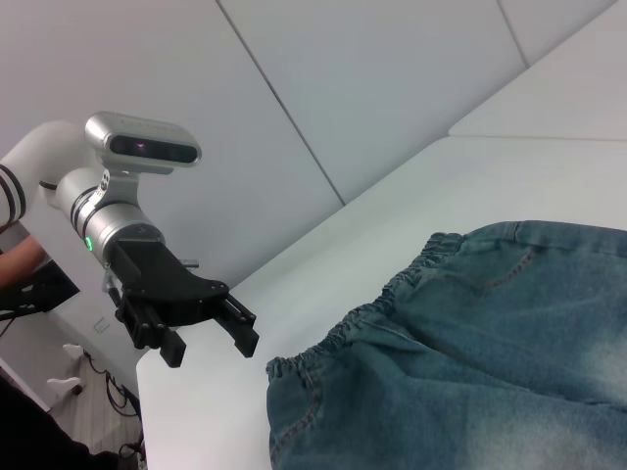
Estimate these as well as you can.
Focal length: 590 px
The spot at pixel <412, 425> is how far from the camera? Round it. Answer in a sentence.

Relative to the camera, the spot at pixel <412, 425> sits at a depth of 0.44 m.

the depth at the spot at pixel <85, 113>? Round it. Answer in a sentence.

The camera sees the spot at pixel <85, 113> at a depth of 0.79 m.

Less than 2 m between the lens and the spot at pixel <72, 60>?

Yes

